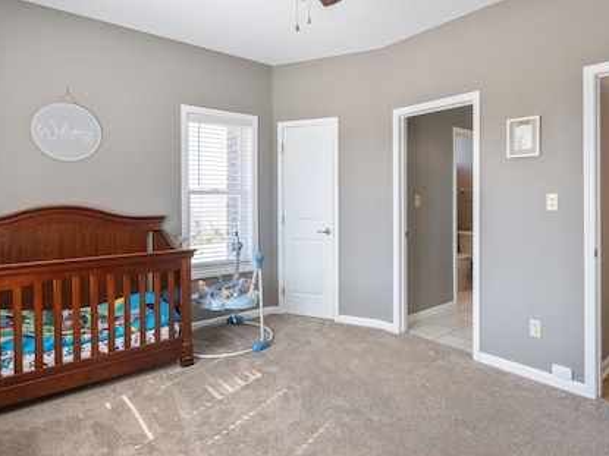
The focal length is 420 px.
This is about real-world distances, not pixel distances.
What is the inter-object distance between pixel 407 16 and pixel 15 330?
3.32 metres

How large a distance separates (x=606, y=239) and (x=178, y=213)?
3.50m

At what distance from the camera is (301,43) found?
389 cm

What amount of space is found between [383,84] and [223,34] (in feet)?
4.81

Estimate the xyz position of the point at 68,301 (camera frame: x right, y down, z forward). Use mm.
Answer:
(-1706, 543, 3220)

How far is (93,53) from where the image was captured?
11.6 feet

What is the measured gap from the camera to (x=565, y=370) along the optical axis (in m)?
2.47

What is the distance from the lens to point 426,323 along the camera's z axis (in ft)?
13.3

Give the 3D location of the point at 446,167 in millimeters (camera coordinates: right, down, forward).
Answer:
(1608, -671, 4525)

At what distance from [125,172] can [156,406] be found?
200 centimetres

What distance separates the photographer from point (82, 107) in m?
3.46

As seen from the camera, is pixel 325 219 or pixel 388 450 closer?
pixel 388 450

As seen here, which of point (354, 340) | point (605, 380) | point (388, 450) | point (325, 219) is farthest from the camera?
point (325, 219)

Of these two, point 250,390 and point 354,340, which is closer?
point 250,390

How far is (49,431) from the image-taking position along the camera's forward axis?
228 cm

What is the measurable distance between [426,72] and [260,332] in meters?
2.73

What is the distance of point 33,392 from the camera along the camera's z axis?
2.52 m

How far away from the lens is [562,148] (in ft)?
8.22

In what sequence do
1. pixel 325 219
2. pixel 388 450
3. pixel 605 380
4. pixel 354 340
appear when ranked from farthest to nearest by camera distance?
pixel 325 219
pixel 354 340
pixel 605 380
pixel 388 450

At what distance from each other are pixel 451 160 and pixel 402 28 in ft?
5.49

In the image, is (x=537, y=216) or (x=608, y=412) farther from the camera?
(x=537, y=216)

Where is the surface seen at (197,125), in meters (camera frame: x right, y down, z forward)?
(-0.99, -0.96, 4.08)

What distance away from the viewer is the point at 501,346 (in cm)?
287
